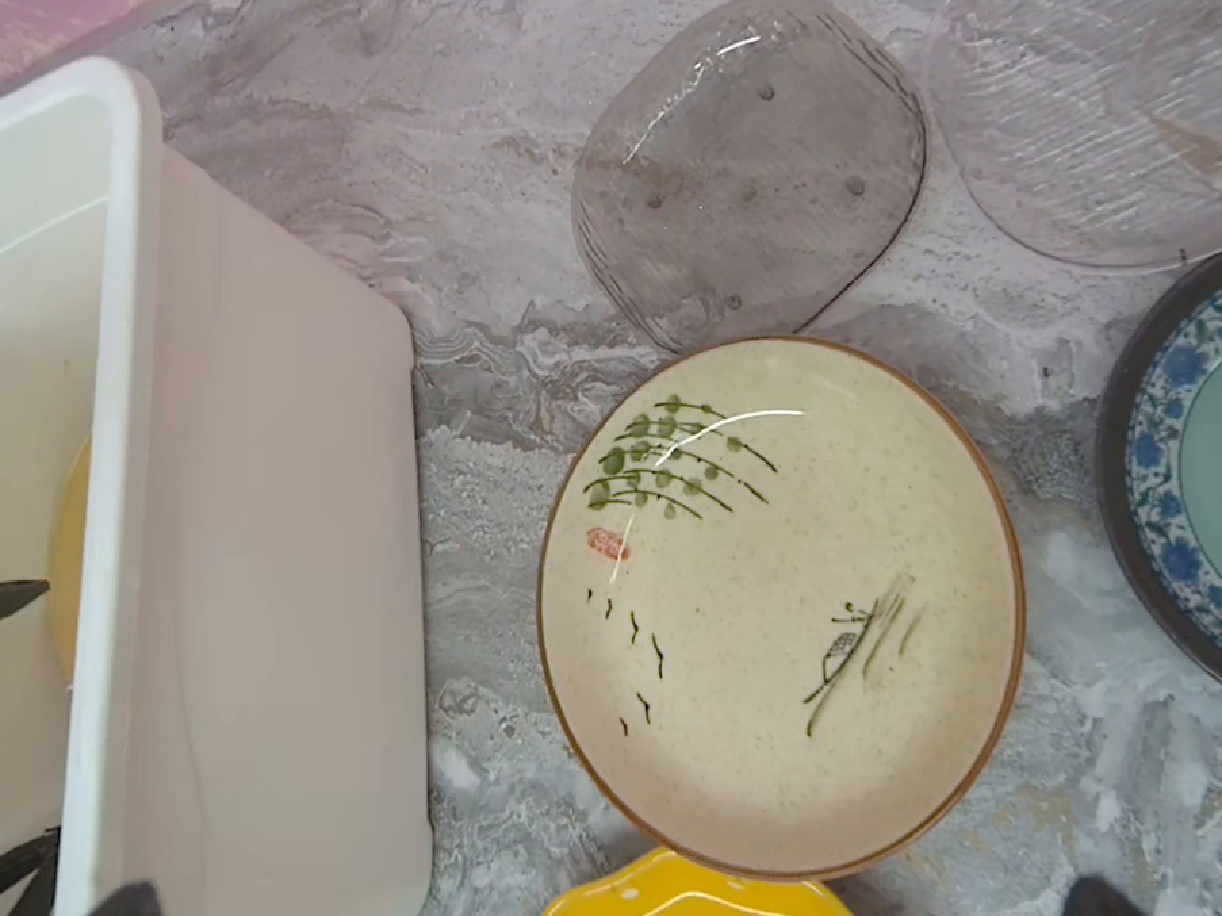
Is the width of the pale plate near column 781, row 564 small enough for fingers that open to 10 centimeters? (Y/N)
N
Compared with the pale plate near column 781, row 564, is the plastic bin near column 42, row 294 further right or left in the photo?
left
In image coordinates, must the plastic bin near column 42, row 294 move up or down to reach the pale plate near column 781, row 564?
down
